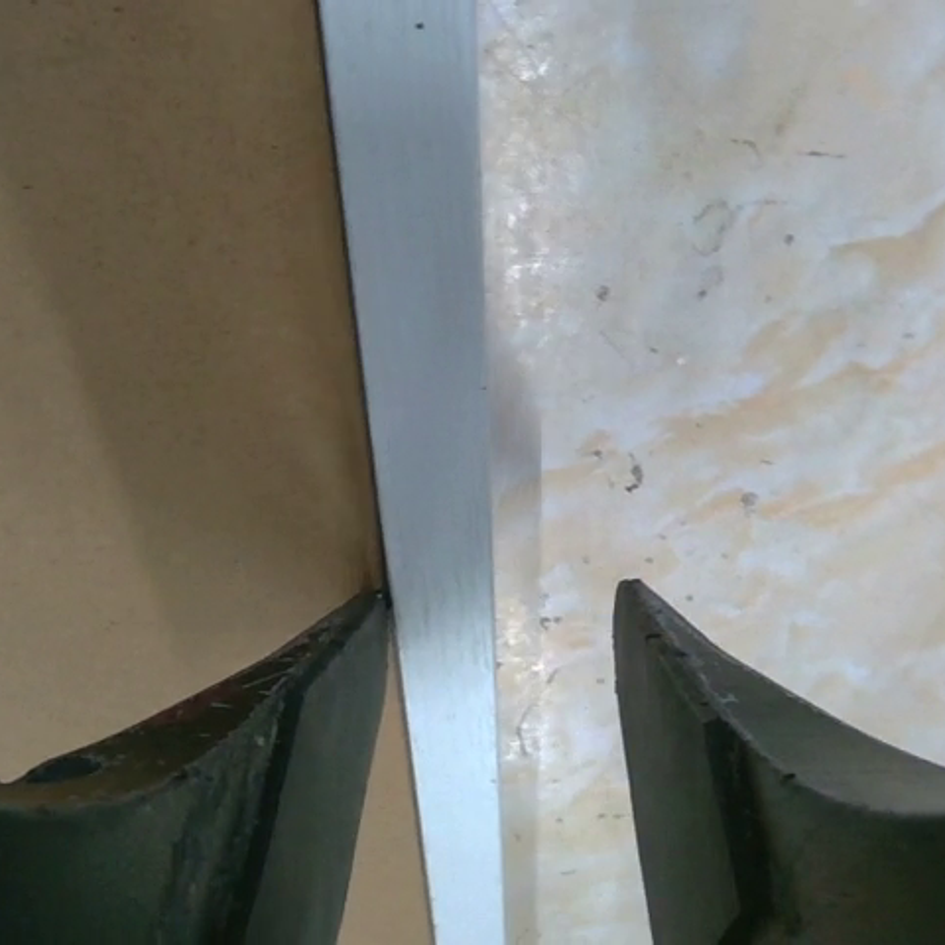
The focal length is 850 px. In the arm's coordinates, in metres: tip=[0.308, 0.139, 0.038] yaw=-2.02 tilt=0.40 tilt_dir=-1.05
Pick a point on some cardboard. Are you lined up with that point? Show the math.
Cardboard: pixel (26, 512)
Spot straight below the gripper: (484, 586)
Gap right in the image ≈ -0.069 m
Gap up in the image ≈ 0.025 m
Image right, in the arm's axes = (cos(yaw), sin(yaw)) = (cos(-2.02), sin(-2.02)) = (-0.434, -0.901)
Image up, in the arm's axes = (-sin(yaw), cos(yaw)) = (0.901, -0.434)
Move = gap right × image right + gap up × image up = -0.069 × (-0.434, -0.901) + 0.025 × (0.901, -0.434) = (0.052, 0.051) m
Target = tip + move = (0.308, 0.139) + (0.052, 0.051) = (0.360, 0.190) m
Distance to move = √(0.052² + 0.051²) = 0.073 m
Lined up (within 0.02 m)? 0.073 ≥ 0.02, so no
